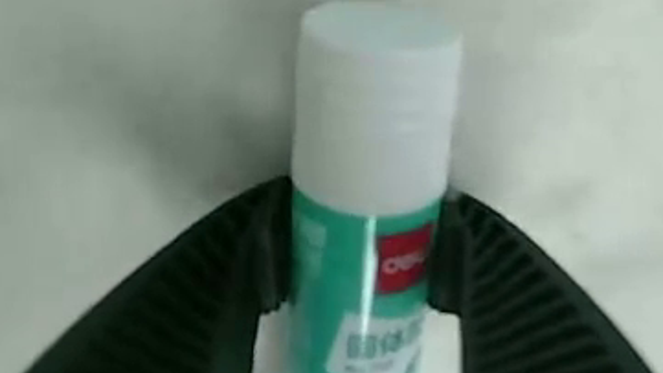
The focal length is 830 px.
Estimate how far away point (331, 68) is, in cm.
10.7
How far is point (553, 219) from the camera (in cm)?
14.0
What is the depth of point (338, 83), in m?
0.107
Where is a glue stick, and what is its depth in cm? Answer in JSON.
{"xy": [375, 90], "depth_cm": 10.7}
